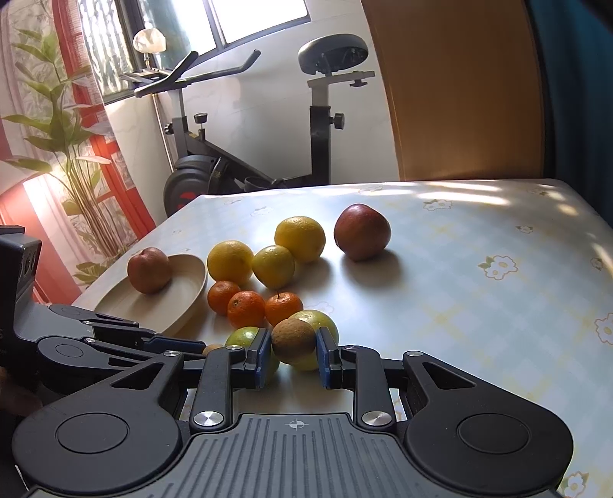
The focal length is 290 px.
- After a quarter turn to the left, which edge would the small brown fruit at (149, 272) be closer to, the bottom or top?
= bottom
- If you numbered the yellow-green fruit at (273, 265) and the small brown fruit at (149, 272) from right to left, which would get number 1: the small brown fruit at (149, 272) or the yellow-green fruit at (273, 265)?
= the yellow-green fruit
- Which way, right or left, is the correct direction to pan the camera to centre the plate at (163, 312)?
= left
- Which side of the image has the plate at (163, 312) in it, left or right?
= left
